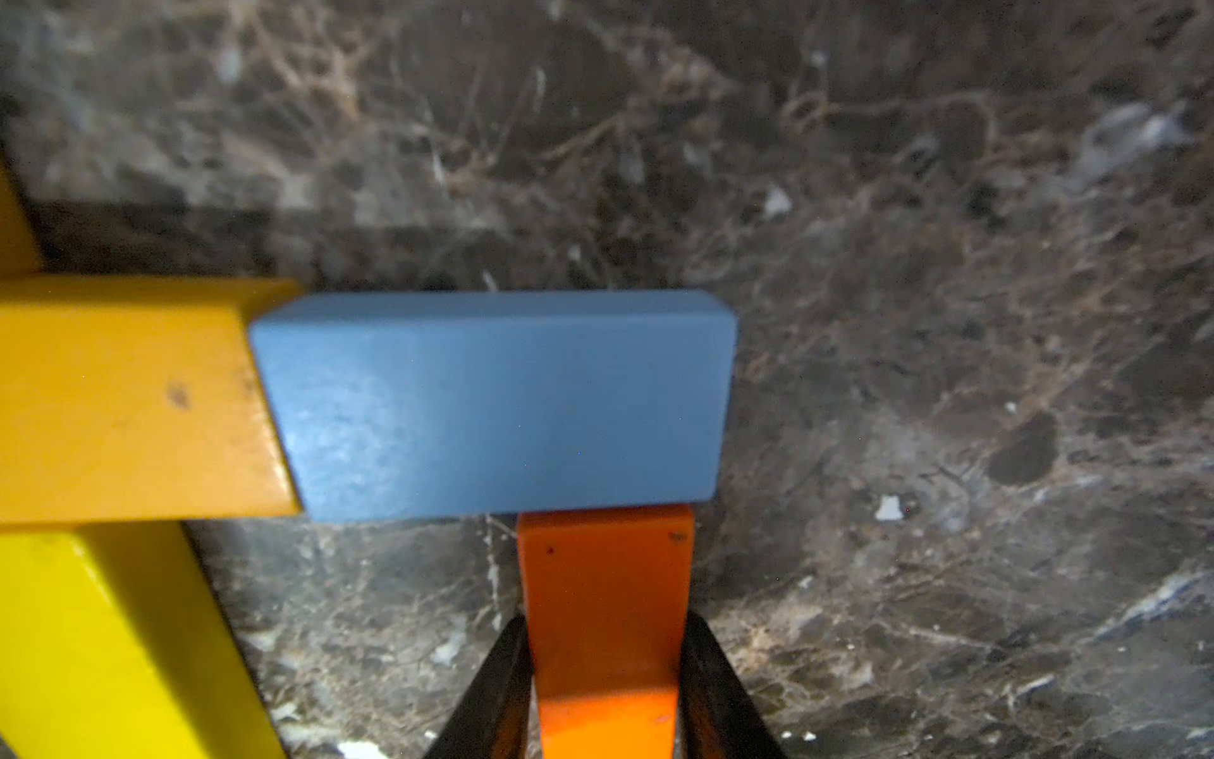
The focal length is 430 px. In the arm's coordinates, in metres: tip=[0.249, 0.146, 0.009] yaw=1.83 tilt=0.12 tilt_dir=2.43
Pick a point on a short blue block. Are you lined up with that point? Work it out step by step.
Short blue block: at (492, 408)
Where the gripper would land: (603, 628)
Gap right in the picture ≈ -0.018 m
Gap up in the picture ≈ 0.058 m
Picture right, in the arm's axes = (cos(yaw), sin(yaw)) = (cos(1.83), sin(1.83)) = (-0.256, 0.967)
Picture up, in the arm's axes = (-sin(yaw), cos(yaw)) = (-0.967, -0.256)
Move = gap right × picture right + gap up × picture up = -0.018 × (-0.256, 0.967) + 0.058 × (-0.967, -0.256) = (-0.051, -0.032) m
New position = tip + move = (0.249, 0.146) + (-0.051, -0.032) = (0.198, 0.114) m
Length of the move = √((-0.051)² + (-0.032)²) = 0.060 m
Lined up (within 0.02 m)? 0.060 ≥ 0.02, so no
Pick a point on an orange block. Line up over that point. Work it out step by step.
Orange block: at (607, 591)
Where the gripper would land: (603, 628)
Gap right in the picture ≈ -0.001 m
Gap up in the picture ≈ 0.021 m
Picture right, in the arm's axes = (cos(yaw), sin(yaw)) = (cos(1.83), sin(1.83)) = (-0.256, 0.967)
Picture up, in the arm's axes = (-sin(yaw), cos(yaw)) = (-0.967, -0.256)
Move = gap right × picture right + gap up × picture up = -0.001 × (-0.256, 0.967) + 0.021 × (-0.967, -0.256) = (-0.020, -0.006) m
New position = tip + move = (0.249, 0.146) + (-0.020, -0.006) = (0.229, 0.140) m
Length of the move = √((-0.020)² + (-0.006)²) = 0.021 m
Lined up already (within 0.02 m)? 0.021 ≥ 0.02, so no
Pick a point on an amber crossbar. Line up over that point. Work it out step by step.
Amber crossbar: at (132, 401)
Where the gripper would land: (603, 628)
Gap right in the picture ≈ -0.060 m
Gap up in the picture ≈ 0.061 m
Picture right, in the arm's axes = (cos(yaw), sin(yaw)) = (cos(1.83), sin(1.83)) = (-0.256, 0.967)
Picture up, in the arm's axes = (-sin(yaw), cos(yaw)) = (-0.967, -0.256)
Move = gap right × picture right + gap up × picture up = -0.060 × (-0.256, 0.967) + 0.061 × (-0.967, -0.256) = (-0.044, -0.074) m
New position = tip + move = (0.249, 0.146) + (-0.044, -0.074) = (0.205, 0.072) m
Length of the move = √((-0.044)² + (-0.074)²) = 0.086 m
Lined up already (within 0.02 m)? 0.086 ≥ 0.02, so no
